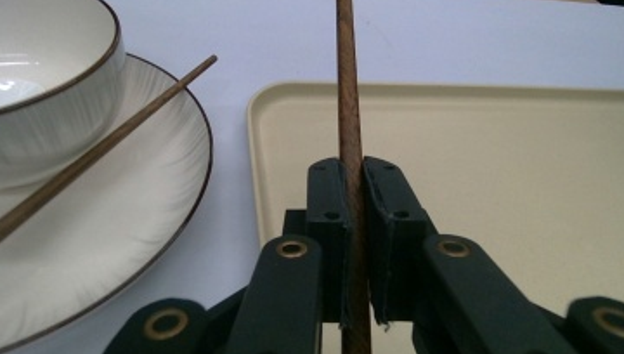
- camera to the plate near <117, 221> distance pls
Round it.
- Along the camera's viewing axis, the plate near <117, 221> is 18 centimetres out.
- What distance separates point <330, 49> from the camera? Round it.
- The camera sees point <330, 49> at a depth of 32 centimetres.
- Tell me how far into the scene point <113, 80> sits, measured from the camera. Round it.
- Looking through the camera, point <113, 80> is about 16 centimetres away.
- Is point <2, 271> further away from the camera than point <590, 63>? Yes or no?
- no
- Guess how far point <579, 205> is from the lens. Round it.
- From the viewpoint of this photo, point <579, 205> is 24 centimetres away.
- I'm trying to tell which is farther from the camera, point <576, 221> or point <264, 231>.
- Of point <576, 221> and point <264, 231>, the more distant from the viewpoint is point <576, 221>.
